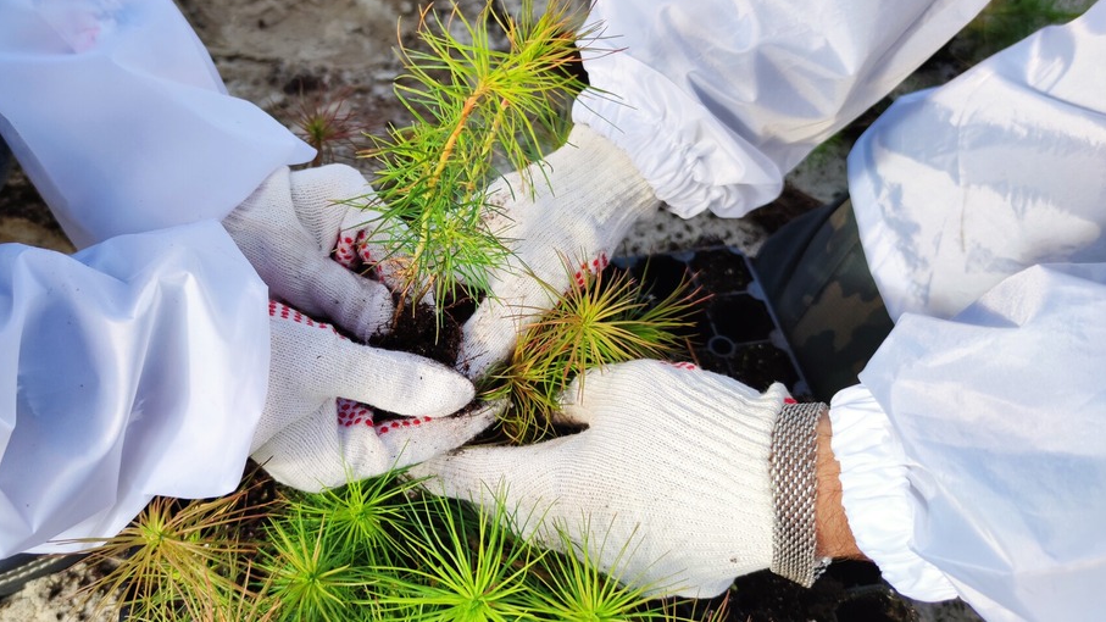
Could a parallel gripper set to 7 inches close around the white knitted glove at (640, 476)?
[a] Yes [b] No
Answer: a
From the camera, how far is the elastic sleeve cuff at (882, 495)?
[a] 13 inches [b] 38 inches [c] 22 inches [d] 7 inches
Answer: a
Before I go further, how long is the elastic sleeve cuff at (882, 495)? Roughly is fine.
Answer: 3 inches
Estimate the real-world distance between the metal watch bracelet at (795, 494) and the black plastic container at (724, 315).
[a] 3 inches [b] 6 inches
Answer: b
